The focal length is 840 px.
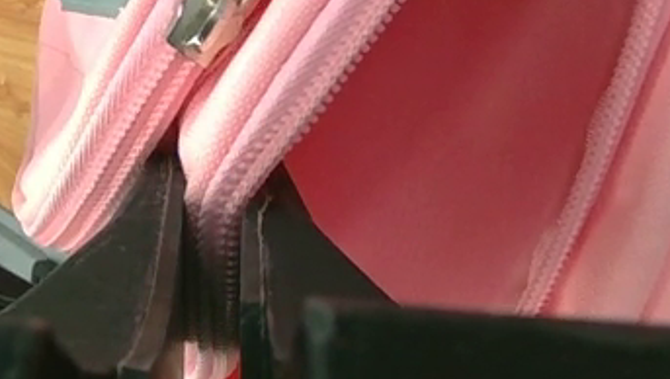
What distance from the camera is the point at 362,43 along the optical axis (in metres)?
0.109

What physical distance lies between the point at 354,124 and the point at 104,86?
7.0 cm

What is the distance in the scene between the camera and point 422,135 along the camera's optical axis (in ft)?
0.616

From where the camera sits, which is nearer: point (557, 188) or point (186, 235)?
point (186, 235)

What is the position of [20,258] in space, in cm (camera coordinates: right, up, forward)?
(-22.3, -5.0, 57.9)

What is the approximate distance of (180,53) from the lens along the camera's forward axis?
11.8cm

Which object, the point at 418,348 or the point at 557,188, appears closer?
the point at 418,348

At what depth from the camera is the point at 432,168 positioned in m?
0.190

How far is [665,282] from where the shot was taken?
0.193 m

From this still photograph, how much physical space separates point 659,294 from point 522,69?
0.056 meters

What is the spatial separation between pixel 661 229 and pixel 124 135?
116 millimetres

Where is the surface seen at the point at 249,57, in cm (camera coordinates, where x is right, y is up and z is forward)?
(-1.2, 1.8, 11.2)

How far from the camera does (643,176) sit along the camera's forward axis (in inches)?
7.09

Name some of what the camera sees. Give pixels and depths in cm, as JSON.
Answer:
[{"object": "metal slider", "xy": [211, 6], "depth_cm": 11.5}]

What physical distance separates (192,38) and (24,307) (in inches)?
1.93

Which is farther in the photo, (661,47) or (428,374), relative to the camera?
(661,47)

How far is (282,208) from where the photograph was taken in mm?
115

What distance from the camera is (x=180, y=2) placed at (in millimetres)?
117
